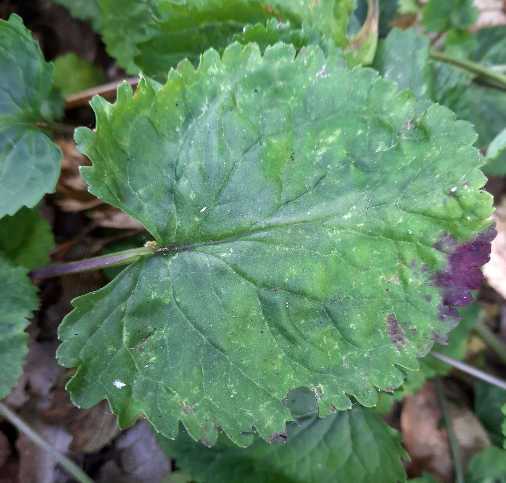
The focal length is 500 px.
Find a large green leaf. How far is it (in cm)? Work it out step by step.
Pixel: (273, 240)
Edges: (70, 383), (465, 122)
Size in pixels = √((465 - 70)² + (383 - 122)²) = 473 px
True size ≈ 10.0 cm
Depth = focal length × true size / size in pixels = 500 × 10.0 / 473 = 10.6 cm
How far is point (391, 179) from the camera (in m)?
0.104
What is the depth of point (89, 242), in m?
0.153
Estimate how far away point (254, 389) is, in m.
0.106
